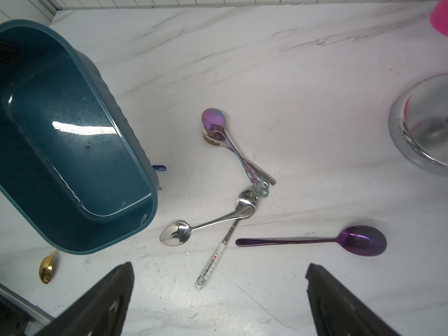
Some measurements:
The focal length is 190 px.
> Moving 16 centimetres along the pointing direction, do the gripper's fingertips overshoot the iridescent spoon @ (214, 119)? Reply YES or NO.
NO
> So in this frame, is the gripper off to the left or the right of the dark purple spoon @ (363, 240)?
left
> If the robot picked up the dark purple spoon @ (363, 240) and carried it over to the iridescent spoon @ (214, 119), would it move up or down in the image?
up
> Looking at the image, are the gripper's fingertips to the left or to the right of the iridescent spoon @ (214, 119)?
right
